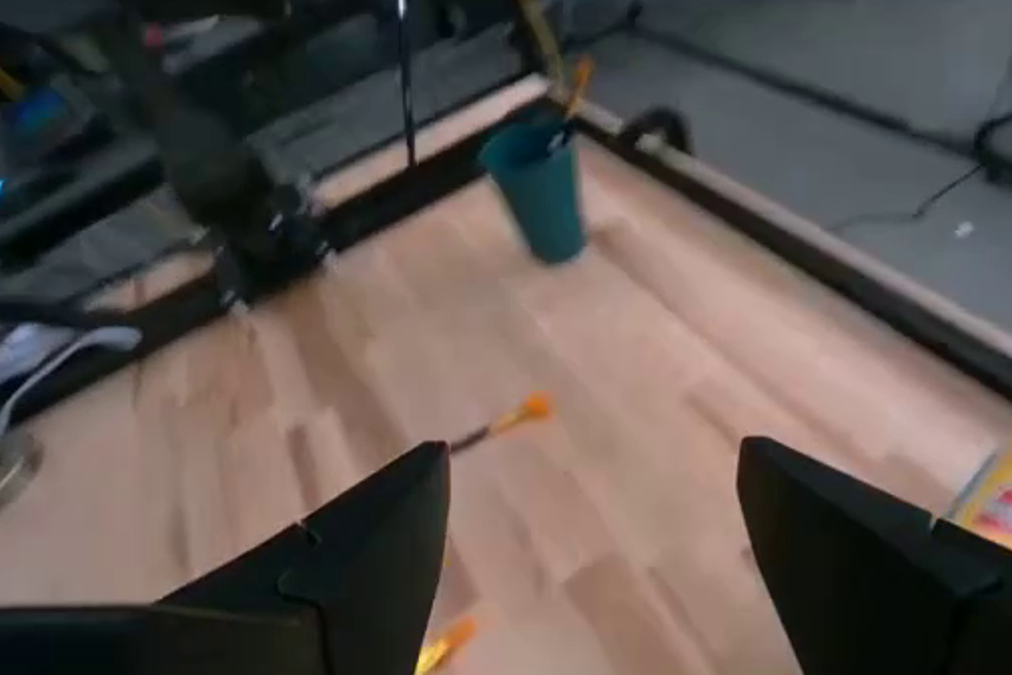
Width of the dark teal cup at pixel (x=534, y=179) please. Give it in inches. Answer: ~2.5 in
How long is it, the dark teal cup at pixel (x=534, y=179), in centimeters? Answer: ~12.3 cm
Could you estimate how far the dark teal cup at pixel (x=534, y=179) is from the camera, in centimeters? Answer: ~51.5 cm
